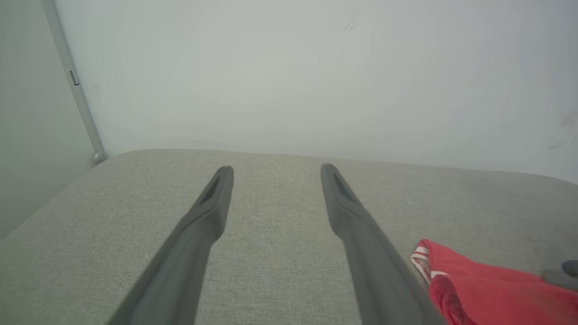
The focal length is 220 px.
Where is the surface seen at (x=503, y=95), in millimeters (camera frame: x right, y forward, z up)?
(577, 572, 162)

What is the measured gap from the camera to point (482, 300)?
18.1cm

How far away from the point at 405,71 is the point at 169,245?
0.625 meters

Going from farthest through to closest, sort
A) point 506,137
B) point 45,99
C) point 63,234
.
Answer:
point 506,137 > point 45,99 > point 63,234

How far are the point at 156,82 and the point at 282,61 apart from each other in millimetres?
328

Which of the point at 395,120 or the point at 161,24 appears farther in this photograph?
the point at 395,120

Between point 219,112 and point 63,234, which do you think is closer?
point 63,234

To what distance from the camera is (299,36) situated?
0.510 meters

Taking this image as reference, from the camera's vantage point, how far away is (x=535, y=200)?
388mm

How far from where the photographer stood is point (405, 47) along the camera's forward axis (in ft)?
1.700

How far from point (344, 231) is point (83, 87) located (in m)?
0.780

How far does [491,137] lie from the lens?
24.92 inches

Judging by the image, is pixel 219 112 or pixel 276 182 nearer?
pixel 276 182

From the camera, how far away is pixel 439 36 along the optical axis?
506 millimetres

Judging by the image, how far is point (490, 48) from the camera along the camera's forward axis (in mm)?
517

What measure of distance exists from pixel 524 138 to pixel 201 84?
3.087 ft

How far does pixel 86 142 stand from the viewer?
60.7cm

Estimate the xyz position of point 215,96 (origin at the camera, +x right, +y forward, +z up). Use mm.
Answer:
(-191, 584, 154)

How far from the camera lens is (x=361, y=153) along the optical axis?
655 millimetres

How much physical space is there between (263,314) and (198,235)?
0.577ft

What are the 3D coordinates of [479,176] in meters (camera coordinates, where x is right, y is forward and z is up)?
(0.398, 0.451, -0.045)

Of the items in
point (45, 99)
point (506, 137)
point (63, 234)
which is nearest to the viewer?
point (63, 234)

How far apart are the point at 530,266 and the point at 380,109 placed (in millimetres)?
426
